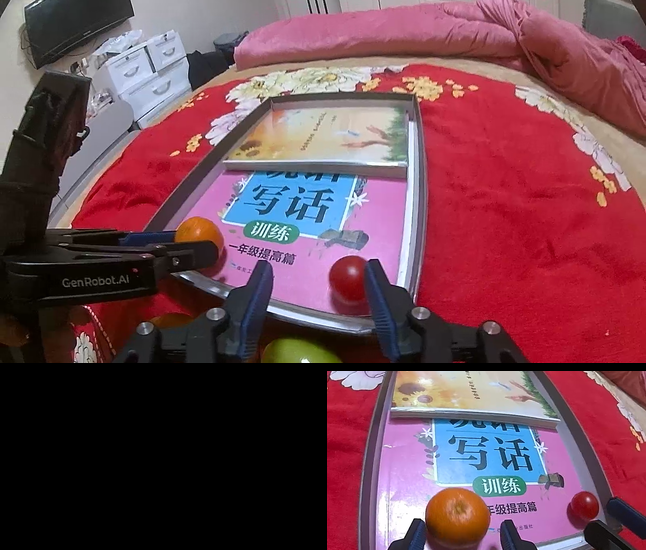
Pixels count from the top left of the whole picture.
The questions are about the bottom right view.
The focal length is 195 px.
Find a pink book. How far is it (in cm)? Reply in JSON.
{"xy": [411, 479], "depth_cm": 15.4}
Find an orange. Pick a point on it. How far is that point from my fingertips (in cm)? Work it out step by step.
Where the fingertips would meet: pixel (464, 524), depth ~ 13.1 cm
Orange: pixel (457, 518), depth ~ 11.3 cm
Forward = object depth - fingertip depth = 11.3 - 13.1 = -1.8 cm
Right of the fingertips ~ -0.4 cm
Down from the fingertips ~ -0.9 cm
Straight-line distance = sqrt(forward**2 + right**2 + down**2) = sqrt((-1.8)**2 + (-0.4)**2 + (-0.9)**2) = 2.1 cm
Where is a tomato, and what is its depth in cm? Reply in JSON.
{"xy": [584, 505], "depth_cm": 15.5}
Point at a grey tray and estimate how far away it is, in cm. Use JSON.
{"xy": [368, 479], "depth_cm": 12.4}
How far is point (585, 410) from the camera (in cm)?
27.8
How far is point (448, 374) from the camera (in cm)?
22.8
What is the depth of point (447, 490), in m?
0.13
